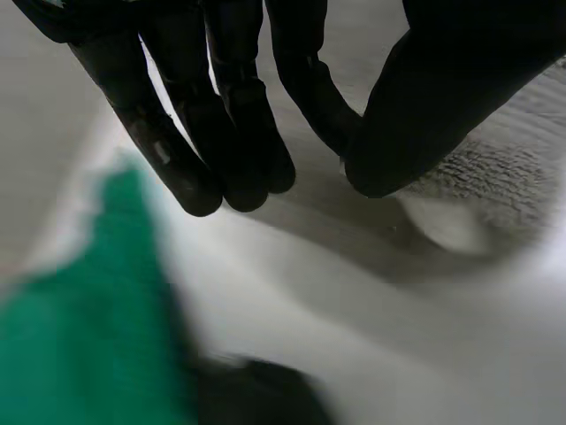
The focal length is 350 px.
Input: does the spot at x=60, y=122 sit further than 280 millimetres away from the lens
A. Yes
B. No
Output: A
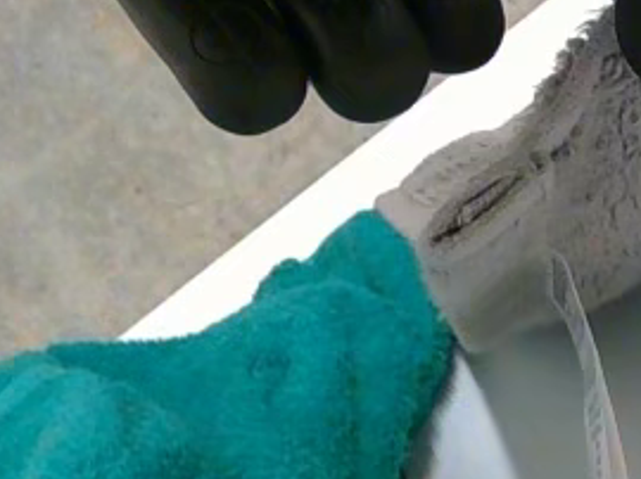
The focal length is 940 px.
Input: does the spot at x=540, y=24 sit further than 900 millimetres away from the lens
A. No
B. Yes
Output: A
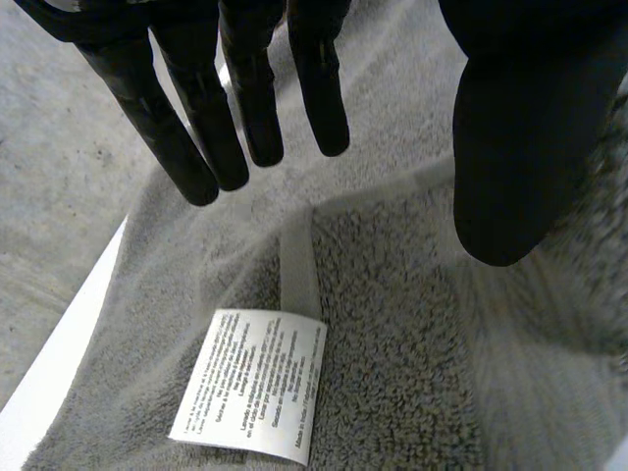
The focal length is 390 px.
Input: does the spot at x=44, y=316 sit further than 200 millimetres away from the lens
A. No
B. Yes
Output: B
